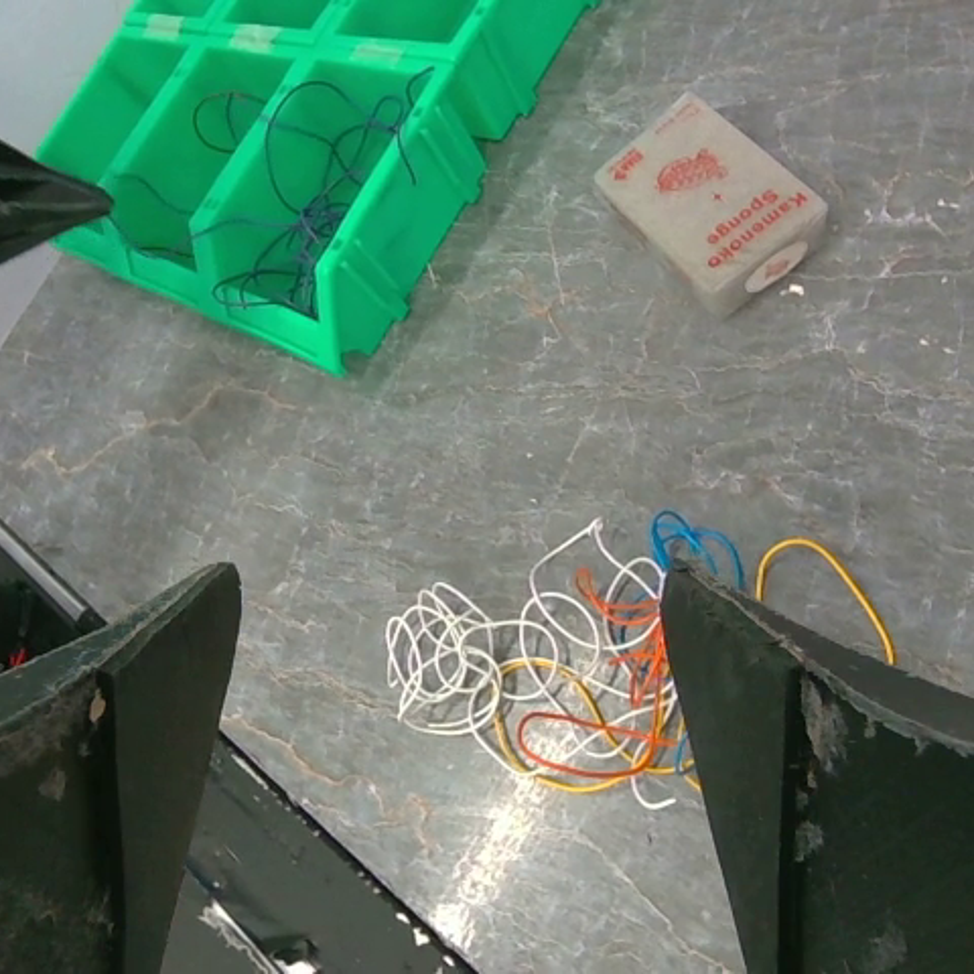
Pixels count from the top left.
If one arm comes in from the left edge of the photo and another from the right, which arm is nearer to the sponge box @ [709, 197], right or left?
Right.
Stitching this image onto the right end of a panorama, would the sponge box @ [709, 197] sit nearer the stitch line than the far edge?
No.
